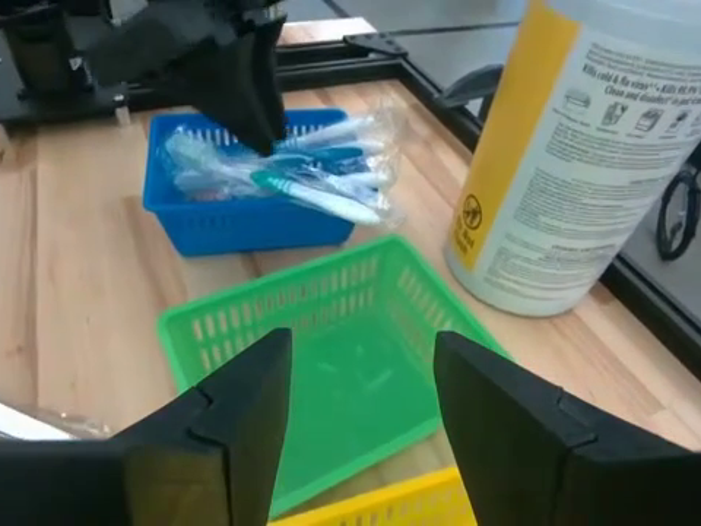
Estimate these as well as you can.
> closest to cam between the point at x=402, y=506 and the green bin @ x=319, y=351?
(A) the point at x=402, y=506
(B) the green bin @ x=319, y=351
(A) the point at x=402, y=506
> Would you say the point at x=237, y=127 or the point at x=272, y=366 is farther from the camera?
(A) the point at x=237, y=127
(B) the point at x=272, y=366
(A) the point at x=237, y=127
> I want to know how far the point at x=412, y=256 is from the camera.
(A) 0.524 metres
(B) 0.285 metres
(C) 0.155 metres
(B) 0.285 metres
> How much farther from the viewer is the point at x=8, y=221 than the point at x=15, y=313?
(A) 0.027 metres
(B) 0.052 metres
(B) 0.052 metres
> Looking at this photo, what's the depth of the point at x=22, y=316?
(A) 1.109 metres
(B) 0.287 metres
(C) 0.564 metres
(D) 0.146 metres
(B) 0.287 metres
